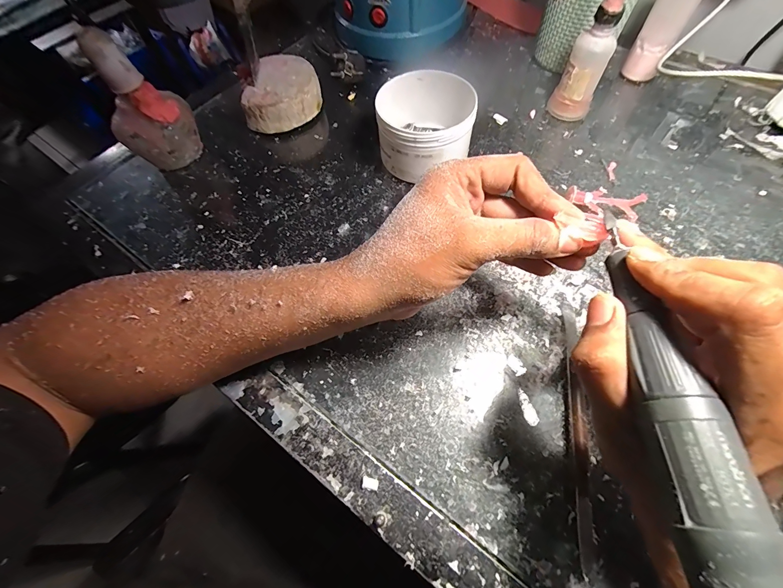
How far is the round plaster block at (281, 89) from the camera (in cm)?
38.7
